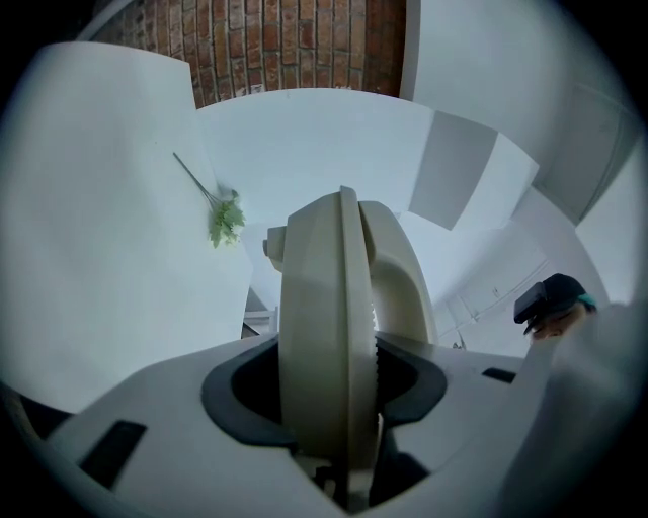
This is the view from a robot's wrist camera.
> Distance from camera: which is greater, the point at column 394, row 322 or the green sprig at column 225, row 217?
green sprig at column 225, row 217
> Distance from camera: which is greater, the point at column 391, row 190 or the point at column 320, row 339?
point at column 391, row 190
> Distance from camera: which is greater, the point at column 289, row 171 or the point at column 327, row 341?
point at column 289, row 171
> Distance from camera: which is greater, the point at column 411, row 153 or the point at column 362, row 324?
point at column 411, row 153
